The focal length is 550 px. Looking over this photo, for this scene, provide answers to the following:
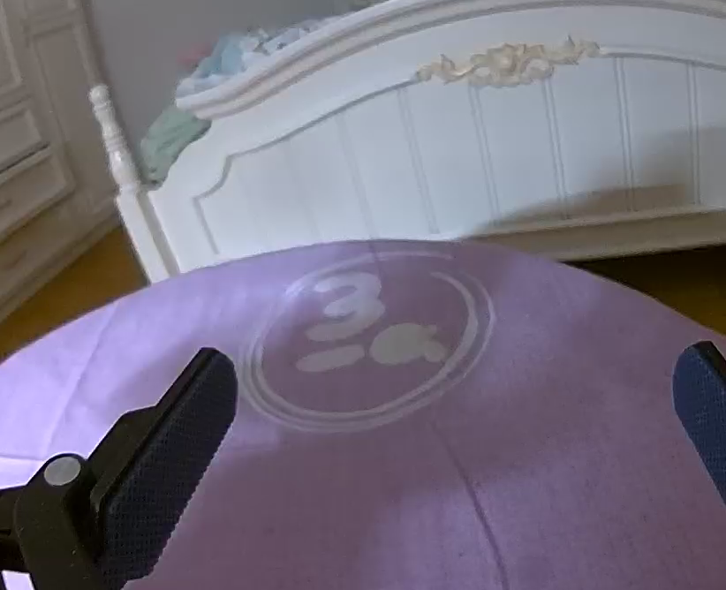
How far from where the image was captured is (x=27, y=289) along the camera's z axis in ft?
6.794

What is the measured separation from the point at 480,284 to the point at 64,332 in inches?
13.10

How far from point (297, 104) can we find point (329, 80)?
0.087m

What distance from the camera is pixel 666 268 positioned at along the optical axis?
3.757ft

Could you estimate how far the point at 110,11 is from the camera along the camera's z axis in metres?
2.376

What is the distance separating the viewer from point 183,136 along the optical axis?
115.8 cm

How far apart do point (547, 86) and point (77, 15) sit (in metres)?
2.444

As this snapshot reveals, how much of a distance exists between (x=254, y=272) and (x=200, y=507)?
0.682 ft

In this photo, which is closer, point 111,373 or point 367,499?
point 367,499

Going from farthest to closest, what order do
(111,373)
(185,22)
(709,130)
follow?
(185,22), (709,130), (111,373)

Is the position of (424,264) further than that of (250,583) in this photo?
Yes

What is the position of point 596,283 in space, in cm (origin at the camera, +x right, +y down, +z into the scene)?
(13.0, -0.4, 28.8)

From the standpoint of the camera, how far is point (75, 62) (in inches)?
89.04

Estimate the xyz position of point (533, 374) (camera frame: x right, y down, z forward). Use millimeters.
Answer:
(79, 39, 250)

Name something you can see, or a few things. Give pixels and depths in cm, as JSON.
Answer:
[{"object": "logo", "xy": [371, 330], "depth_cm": 31.9}]

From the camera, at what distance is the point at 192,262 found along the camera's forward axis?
1367 mm

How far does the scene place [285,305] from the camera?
14.48 inches

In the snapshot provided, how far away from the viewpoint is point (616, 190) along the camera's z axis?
3.124 ft
